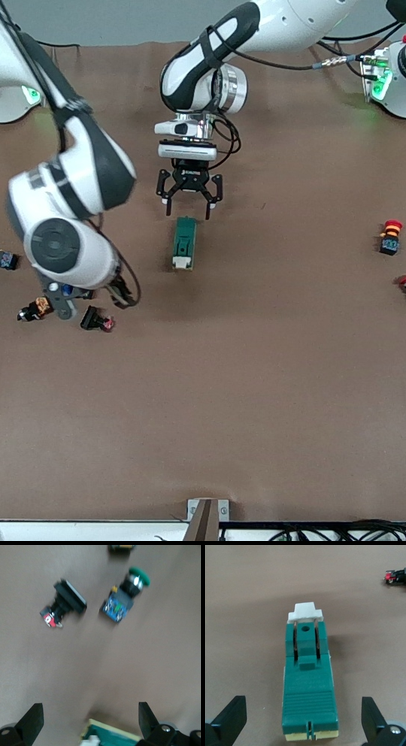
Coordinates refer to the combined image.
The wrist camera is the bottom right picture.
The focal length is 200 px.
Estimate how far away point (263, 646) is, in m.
0.254
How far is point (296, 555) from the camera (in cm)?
48.9
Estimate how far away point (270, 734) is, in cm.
17.2
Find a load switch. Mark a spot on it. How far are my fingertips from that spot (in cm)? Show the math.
Where the fingertips would meet: at (303, 708), depth ≈ 16.4 cm
Load switch: at (307, 681), depth ≈ 17.5 cm
Ahead = object depth − fingertip depth = 17.5 − 16.4 = 1.1 cm
Right of the fingertips ≈ 0.2 cm
Down from the fingertips ≈ -1.9 cm
Distance = √(ahead² + right² + down²) = √(1.1² + 0.2² + (-1.9)²) = 2.2 cm
